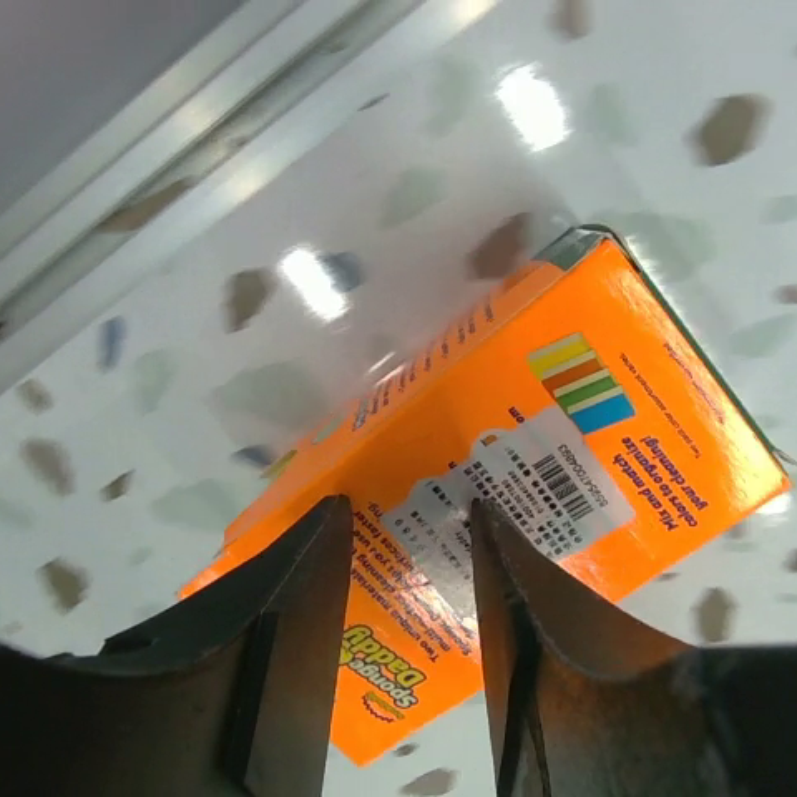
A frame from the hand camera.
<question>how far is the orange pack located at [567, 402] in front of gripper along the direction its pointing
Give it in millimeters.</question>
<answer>Approximately 8 mm</answer>
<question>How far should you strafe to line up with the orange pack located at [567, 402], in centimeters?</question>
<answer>3.3 cm to the right</answer>
